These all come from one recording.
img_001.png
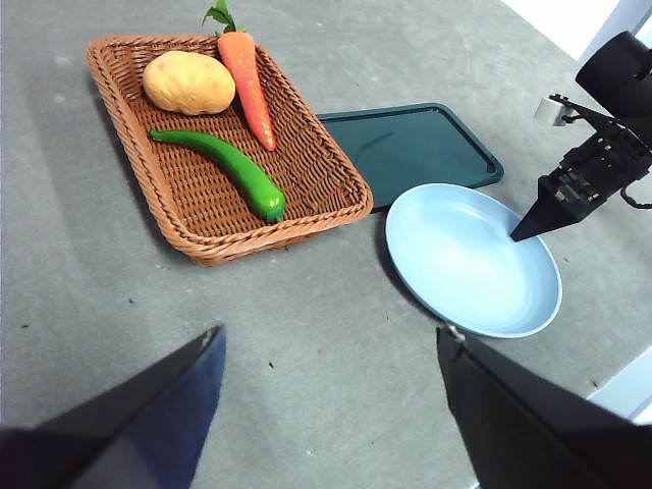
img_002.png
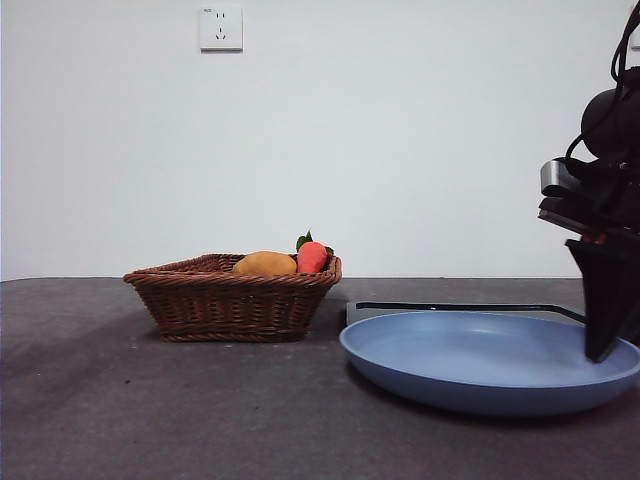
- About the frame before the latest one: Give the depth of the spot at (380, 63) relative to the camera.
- 73.5 cm
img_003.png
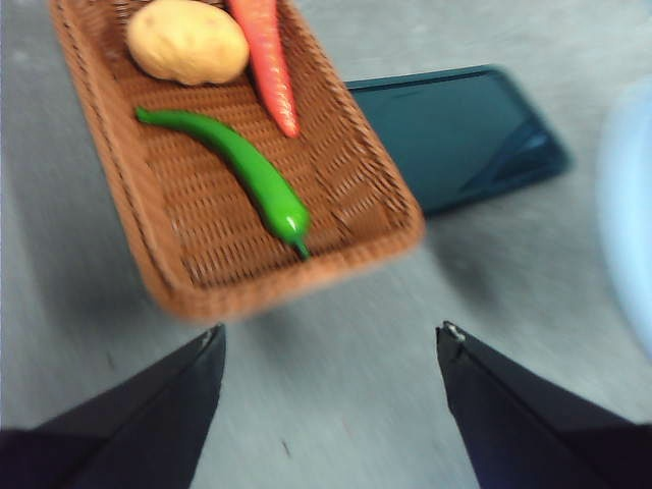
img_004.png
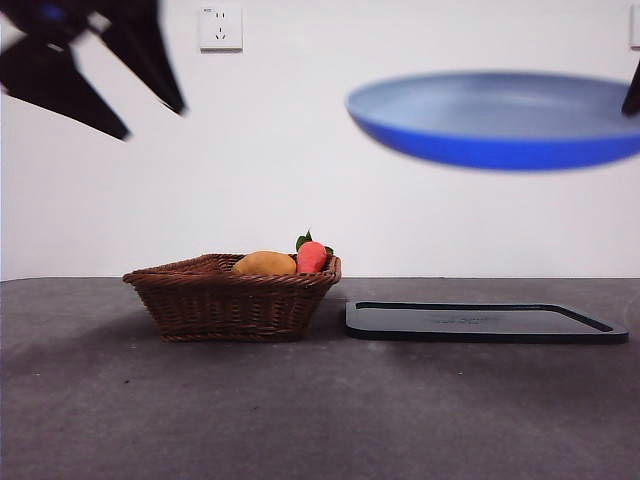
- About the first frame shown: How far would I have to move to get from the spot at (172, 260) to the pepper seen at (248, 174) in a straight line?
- 10.5 cm
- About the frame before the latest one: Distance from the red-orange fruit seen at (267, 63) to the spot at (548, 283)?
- 31.9 cm
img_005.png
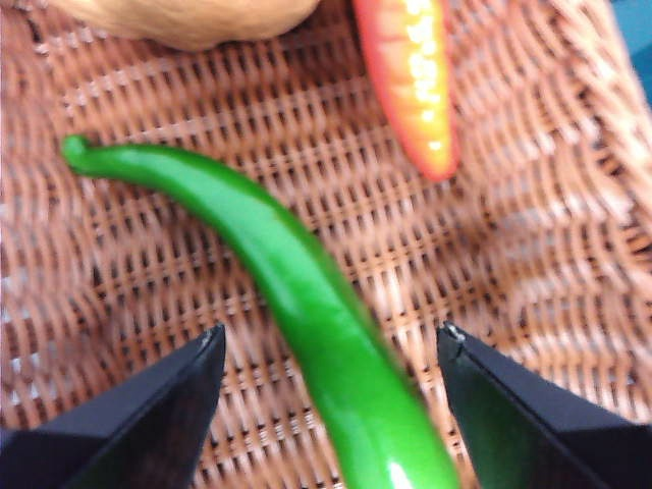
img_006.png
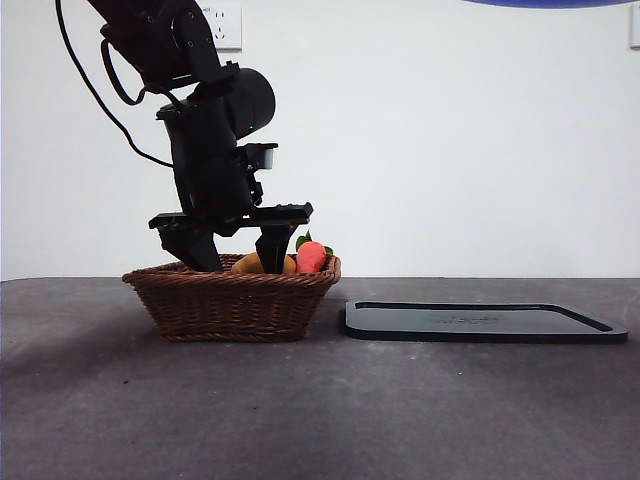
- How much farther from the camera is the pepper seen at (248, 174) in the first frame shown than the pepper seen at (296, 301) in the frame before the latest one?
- 30.3 cm
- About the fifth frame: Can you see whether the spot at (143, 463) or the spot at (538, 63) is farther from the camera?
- the spot at (538, 63)
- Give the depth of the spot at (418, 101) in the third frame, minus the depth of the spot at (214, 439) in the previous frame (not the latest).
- 39.6 cm
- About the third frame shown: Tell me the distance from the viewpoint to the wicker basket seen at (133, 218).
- 27.6 cm
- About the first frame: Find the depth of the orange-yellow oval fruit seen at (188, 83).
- 47.1 cm
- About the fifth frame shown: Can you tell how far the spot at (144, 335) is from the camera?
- 16.3 cm
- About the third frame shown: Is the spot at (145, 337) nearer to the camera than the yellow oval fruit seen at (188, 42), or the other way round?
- the spot at (145, 337)
